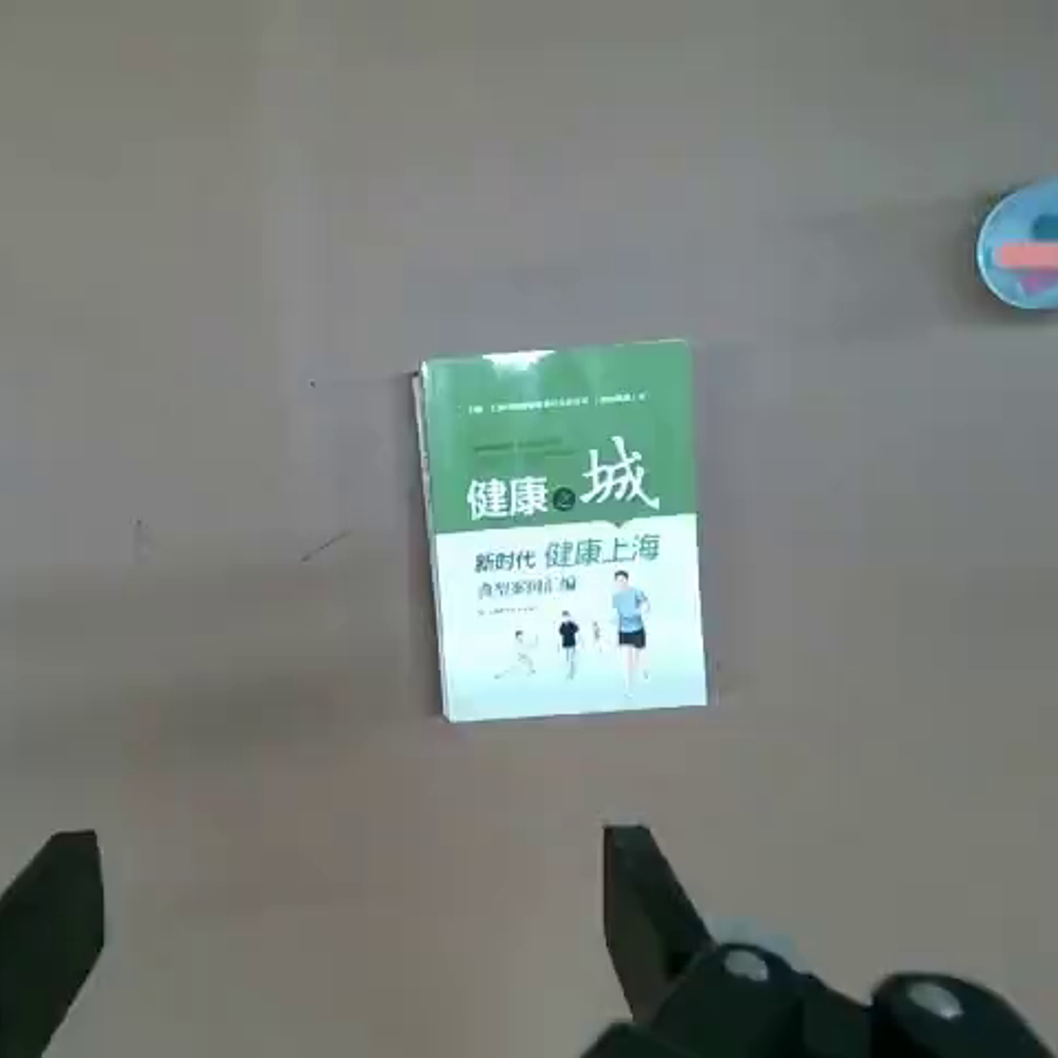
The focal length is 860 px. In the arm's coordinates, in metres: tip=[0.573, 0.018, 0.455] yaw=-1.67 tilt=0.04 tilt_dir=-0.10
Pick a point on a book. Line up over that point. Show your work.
Book: pixel (558, 452)
Spot straight below the gripper: (396, 564)
Gap right in the image ≈ 0.107 m
Gap up in the image ≈ 0.077 m
Image right, in the arm's axes = (cos(yaw), sin(yaw)) = (cos(-1.67), sin(-1.67)) = (-0.099, -0.995)
Image up, in the arm's axes = (-sin(yaw), cos(yaw)) = (0.995, -0.099)
Move = gap right × image right + gap up × image up = 0.107 × (-0.099, -0.995) + 0.077 × (0.995, -0.099) = (0.066, -0.114) m
Target = tip + move = (0.573, 0.018) + (0.066, -0.114) = (0.639, -0.096) m
Distance to move = √(0.066² + (-0.114)²) = 0.132 m
Lined up already (within 0.02 m)? 0.132 ≥ 0.02, so no
